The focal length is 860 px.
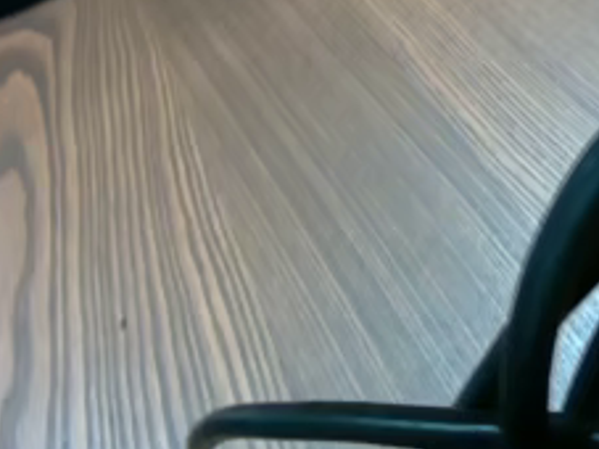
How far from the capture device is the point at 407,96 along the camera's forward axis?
43.4cm

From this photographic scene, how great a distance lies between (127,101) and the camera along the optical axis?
576 millimetres

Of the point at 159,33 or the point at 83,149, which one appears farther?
the point at 159,33

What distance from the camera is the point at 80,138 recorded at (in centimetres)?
57.5

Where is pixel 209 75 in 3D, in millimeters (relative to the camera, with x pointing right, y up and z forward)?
(-52, 92, 546)

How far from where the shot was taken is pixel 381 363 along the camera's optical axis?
0.336 m

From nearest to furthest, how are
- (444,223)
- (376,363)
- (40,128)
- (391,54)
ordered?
(376,363) → (444,223) → (391,54) → (40,128)

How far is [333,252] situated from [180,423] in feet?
0.314

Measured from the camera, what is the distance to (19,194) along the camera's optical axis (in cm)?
56.4

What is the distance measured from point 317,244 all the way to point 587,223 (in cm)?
32.1

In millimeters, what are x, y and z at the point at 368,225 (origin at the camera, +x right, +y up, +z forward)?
(32, -1, 389)

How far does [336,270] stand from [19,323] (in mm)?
186

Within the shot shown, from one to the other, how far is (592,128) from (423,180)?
8.0cm

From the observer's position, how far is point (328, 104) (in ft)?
1.526

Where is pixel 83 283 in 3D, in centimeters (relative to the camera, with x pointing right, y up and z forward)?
(-10.8, -3.0, 47.1)

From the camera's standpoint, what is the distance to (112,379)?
41.2 centimetres

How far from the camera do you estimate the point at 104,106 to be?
58.6 centimetres

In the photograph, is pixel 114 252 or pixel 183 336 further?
pixel 114 252

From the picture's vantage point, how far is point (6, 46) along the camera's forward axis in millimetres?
733

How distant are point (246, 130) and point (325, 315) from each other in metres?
0.154

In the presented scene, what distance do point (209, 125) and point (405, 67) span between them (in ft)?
0.403

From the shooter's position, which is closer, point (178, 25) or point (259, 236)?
point (259, 236)

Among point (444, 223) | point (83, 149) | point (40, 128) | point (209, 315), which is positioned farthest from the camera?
point (40, 128)
